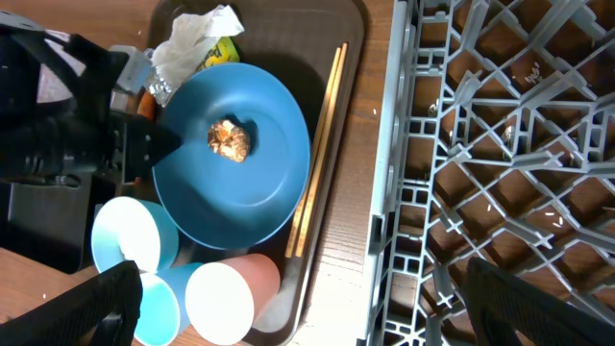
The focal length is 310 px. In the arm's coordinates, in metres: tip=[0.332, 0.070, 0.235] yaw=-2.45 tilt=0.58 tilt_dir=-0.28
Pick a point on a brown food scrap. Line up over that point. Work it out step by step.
Brown food scrap: at (227, 135)
Where the gripper would land: (374, 227)
Error right in the picture ≈ -0.179 m
Error up in the picture ≈ 0.088 m
Picture right, in the arm's axes = (cos(yaw), sin(yaw)) = (cos(-2.45), sin(-2.45)) = (-0.770, -0.638)
Picture up, in the arm's axes = (-sin(yaw), cos(yaw)) = (0.638, -0.770)
Move = error right × picture right + error up × picture up = -0.179 × (-0.770, -0.638) + 0.088 × (0.638, -0.770) = (0.194, 0.046) m
Goal = tip + move = (0.332, 0.070) + (0.194, 0.046) = (0.526, 0.116) m
Distance to move = √(0.194² + 0.046²) = 0.199 m
Lined up before the move (within 0.02 m)? 0.199 ≥ 0.02, so no
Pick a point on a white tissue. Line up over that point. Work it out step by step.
White tissue: at (180, 53)
Where the gripper would land: (374, 227)
Error right in the picture ≈ -0.249 m
Error up in the picture ≈ 0.197 m
Picture right, in the arm's axes = (cos(yaw), sin(yaw)) = (cos(-2.45), sin(-2.45)) = (-0.770, -0.638)
Picture up, in the arm's axes = (-sin(yaw), cos(yaw)) = (0.638, -0.770)
Move = error right × picture right + error up × picture up = -0.249 × (-0.770, -0.638) + 0.197 × (0.638, -0.770) = (0.317, 0.007) m
Goal = tip + move = (0.332, 0.070) + (0.317, 0.007) = (0.649, 0.077) m
Distance to move = √(0.317² + 0.007²) = 0.317 m
Lined up before the move (within 0.02 m)? 0.317 ≥ 0.02, so no
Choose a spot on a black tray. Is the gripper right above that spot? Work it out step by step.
Black tray: at (298, 29)
Where the gripper would land: (374, 227)
Error right in the picture ≈ -0.098 m
Error up in the picture ≈ 0.212 m
Picture right, in the arm's axes = (cos(yaw), sin(yaw)) = (cos(-2.45), sin(-2.45)) = (-0.770, -0.638)
Picture up, in the arm's axes = (-sin(yaw), cos(yaw)) = (0.638, -0.770)
Move = error right × picture right + error up × picture up = -0.098 × (-0.770, -0.638) + 0.212 × (0.638, -0.770) = (0.211, -0.101) m
Goal = tip + move = (0.332, 0.070) + (0.211, -0.101) = (0.543, -0.031) m
Distance to move = √(0.211² + (-0.101)²) = 0.234 m
Lined up (within 0.02 m)? 0.234 ≥ 0.02, so no
